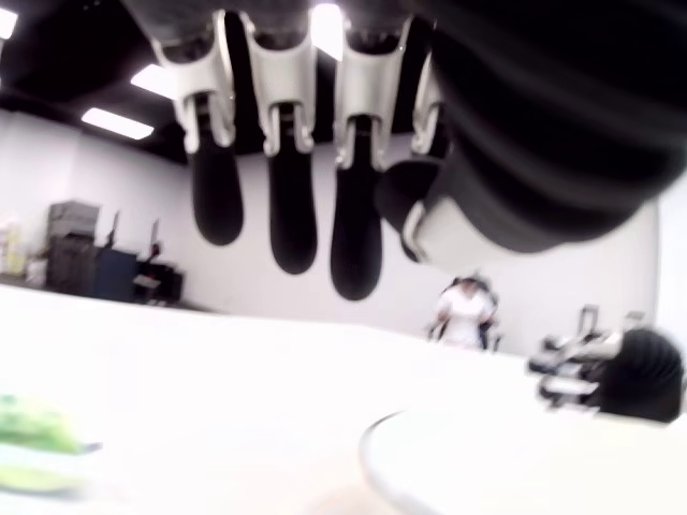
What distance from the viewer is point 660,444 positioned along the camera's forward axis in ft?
0.52

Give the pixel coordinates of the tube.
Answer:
(32, 439)

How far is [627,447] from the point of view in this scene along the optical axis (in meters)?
0.17
